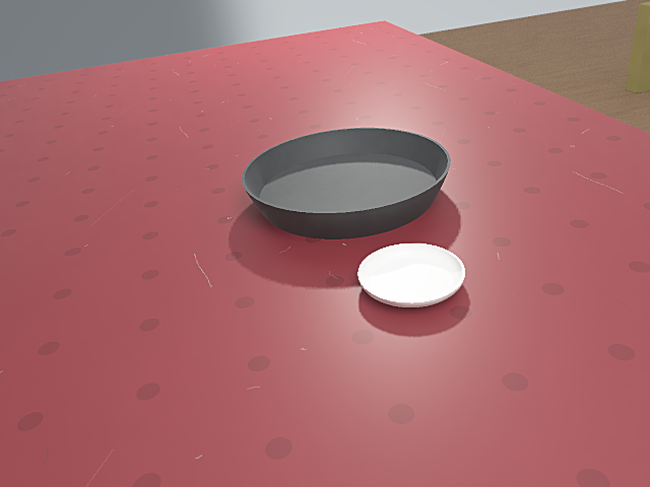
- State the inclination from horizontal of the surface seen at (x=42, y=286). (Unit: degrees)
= 0
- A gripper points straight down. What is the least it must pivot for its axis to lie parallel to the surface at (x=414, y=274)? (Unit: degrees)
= 90
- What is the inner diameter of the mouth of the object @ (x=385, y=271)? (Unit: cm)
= 6
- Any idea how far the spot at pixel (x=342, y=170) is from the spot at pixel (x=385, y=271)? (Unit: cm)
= 14
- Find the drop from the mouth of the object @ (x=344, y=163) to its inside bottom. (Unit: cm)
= 2
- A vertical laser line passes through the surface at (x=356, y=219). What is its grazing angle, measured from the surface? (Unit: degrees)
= 22
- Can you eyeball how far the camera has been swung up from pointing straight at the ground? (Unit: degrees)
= 59
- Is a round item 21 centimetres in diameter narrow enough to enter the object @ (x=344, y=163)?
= no
